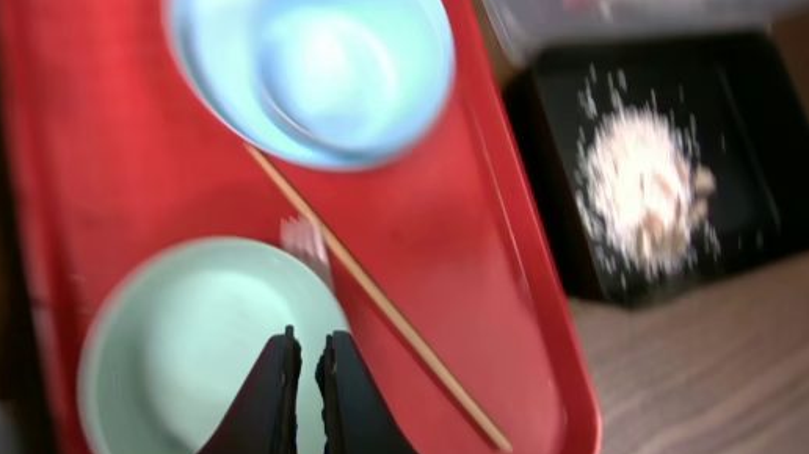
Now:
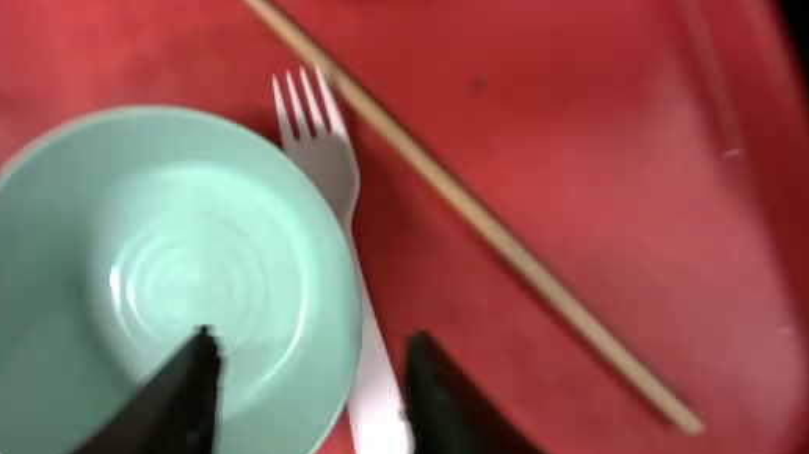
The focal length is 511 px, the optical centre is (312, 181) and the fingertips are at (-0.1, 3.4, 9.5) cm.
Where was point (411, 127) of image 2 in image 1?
[361, 259]
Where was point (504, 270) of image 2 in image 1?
[409, 351]
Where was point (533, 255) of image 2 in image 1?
[425, 342]
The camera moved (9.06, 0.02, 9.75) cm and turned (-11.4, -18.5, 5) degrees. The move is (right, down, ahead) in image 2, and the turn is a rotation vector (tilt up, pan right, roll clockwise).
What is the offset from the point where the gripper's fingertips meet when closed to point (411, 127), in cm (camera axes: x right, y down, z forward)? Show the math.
Same point in image 1: (361, 259)
Lens distortion: small
Without the rotation = (361, 259) rotated by (11.4, 18.5, -5) degrees = (541, 146)
Disparity in x = 541 - 411 = 130 px
Pixels from centre = 541 - 312 = 229 px
Depth = (focal length × move right - pixels from centre × move ahead) / disparity = (511 × 9.06 - 229 × 9.75) / 130 = (4629.66 - 2232.75) / 130 = 2396.91 / 130 = 18.4 cm
Right of the camera = (x - centre x) × depth / focal length = (411 - 312) × 18.4 / 511 = 3.6 cm
Down from the camera = (y - centre y) × depth / focal length = (127 - 181) × 18.4 / 511 = -1.9 cm
Offset = (right, down, depth) - fingertips = (3.6, -1.9, 18.4) - (-0.1, 3.4, 9.5) = (3.7, -5.3, 8.9) cm
Would closing now pinch that exact spot? no
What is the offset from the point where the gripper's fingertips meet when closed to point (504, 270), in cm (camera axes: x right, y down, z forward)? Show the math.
Same point in image 1: (409, 351)
Lens distortion: small
Without the rotation = (409, 351) rotated by (11.4, 18.5, -5) degrees = (601, 240)
Disparity in x = 601 - 504 = 97 px
Pixels from centre = 601 - 312 = 289 px
Depth = (focal length × move right - pixels from centre × move ahead) / disparity = (511 × 9.06 - 289 × 9.75) / 97 = (4629.66 - 2817.75) / 97 = 1811.91 / 97 = 18.7 cm
Right of the camera = (x - centre x) × depth / focal length = (504 - 312) × 18.7 / 511 = 7.0 cm
Down from the camera = (y - centre y) × depth / focal length = (270 - 181) × 18.7 / 511 = 3.3 cm
Offset = (right, down, depth) - fingertips = (7.0, 3.3, 18.7) - (-0.1, 3.4, 9.5) = (7.1, -0.1, 9.2) cm
Would closing now pinch that exact spot? no
